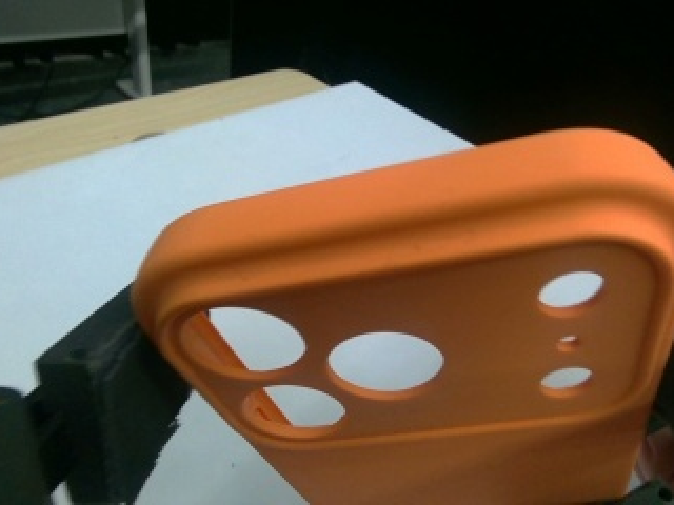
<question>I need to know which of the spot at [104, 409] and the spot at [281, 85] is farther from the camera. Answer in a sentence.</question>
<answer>In this photo, of the spot at [104, 409] and the spot at [281, 85], the more distant one is the spot at [281, 85].</answer>
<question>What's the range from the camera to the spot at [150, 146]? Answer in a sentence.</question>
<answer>From the lens, the spot at [150, 146] is about 35.8 cm away.</answer>
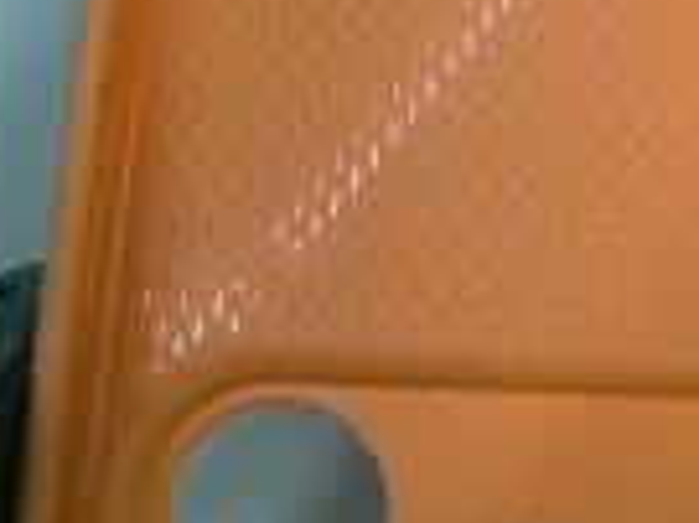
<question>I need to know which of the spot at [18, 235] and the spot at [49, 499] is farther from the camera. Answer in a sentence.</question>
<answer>In this photo, of the spot at [18, 235] and the spot at [49, 499], the more distant one is the spot at [18, 235].</answer>
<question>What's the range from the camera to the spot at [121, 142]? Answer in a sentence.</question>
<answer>From the lens, the spot at [121, 142] is about 8.2 cm away.</answer>
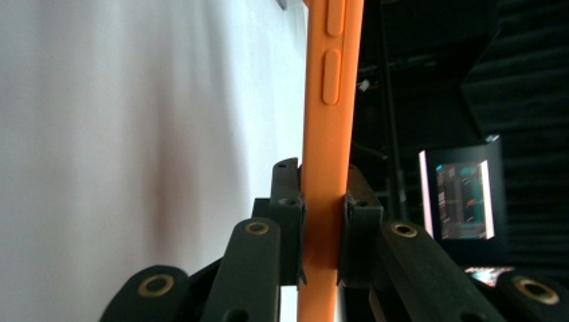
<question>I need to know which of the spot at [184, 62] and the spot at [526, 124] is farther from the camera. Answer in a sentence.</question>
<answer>In this photo, of the spot at [184, 62] and the spot at [526, 124], the more distant one is the spot at [526, 124].</answer>
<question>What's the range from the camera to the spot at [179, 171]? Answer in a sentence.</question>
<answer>From the lens, the spot at [179, 171] is about 14.7 cm away.</answer>
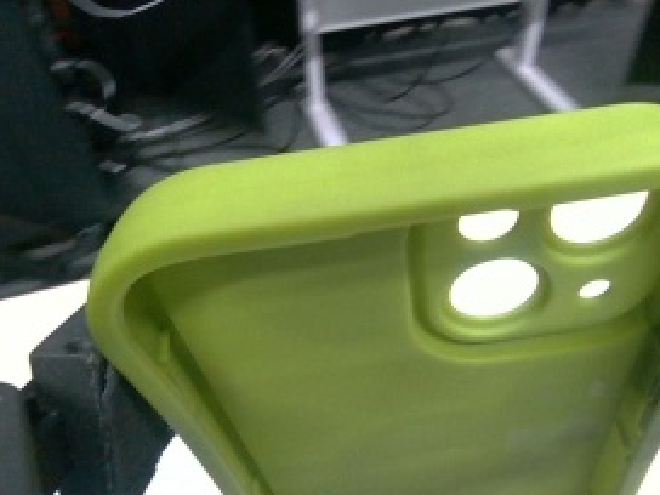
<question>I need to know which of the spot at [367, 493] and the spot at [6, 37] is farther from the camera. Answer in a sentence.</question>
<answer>In this photo, of the spot at [367, 493] and the spot at [6, 37], the more distant one is the spot at [6, 37].</answer>
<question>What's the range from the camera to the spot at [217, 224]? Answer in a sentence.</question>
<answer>From the lens, the spot at [217, 224] is about 5.5 cm away.</answer>
